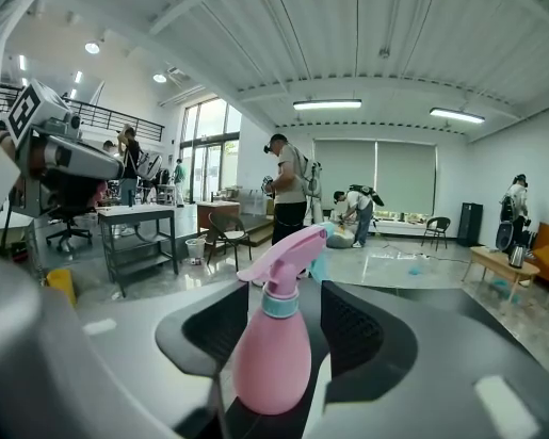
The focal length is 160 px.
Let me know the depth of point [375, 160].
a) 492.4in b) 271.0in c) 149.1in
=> c) 149.1in
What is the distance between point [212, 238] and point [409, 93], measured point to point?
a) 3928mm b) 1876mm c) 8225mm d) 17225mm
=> a) 3928mm
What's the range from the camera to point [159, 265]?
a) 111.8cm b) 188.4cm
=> b) 188.4cm
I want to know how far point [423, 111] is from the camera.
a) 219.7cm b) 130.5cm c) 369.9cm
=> a) 219.7cm
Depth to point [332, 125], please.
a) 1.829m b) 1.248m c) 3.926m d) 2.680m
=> c) 3.926m
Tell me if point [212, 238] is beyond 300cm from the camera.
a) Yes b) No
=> b) No
